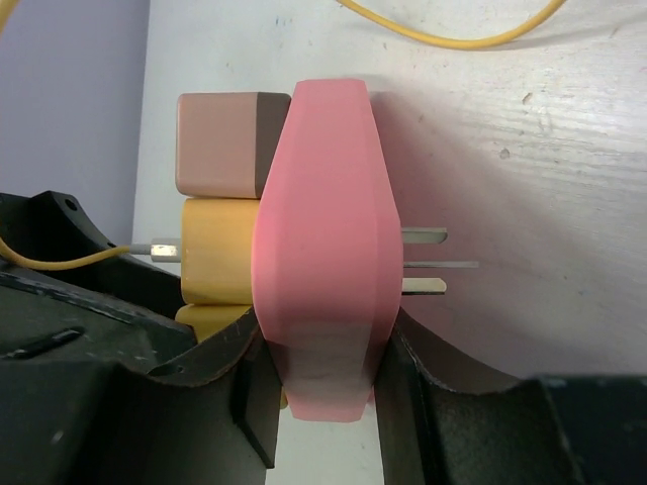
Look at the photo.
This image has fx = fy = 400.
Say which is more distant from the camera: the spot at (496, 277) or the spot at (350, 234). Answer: The spot at (496, 277)
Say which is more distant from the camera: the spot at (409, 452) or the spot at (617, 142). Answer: The spot at (617, 142)
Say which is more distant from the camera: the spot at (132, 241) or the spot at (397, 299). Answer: The spot at (132, 241)
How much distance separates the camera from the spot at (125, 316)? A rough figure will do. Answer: ~12 centimetres
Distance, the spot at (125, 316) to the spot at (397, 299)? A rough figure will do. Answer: ~9 centimetres
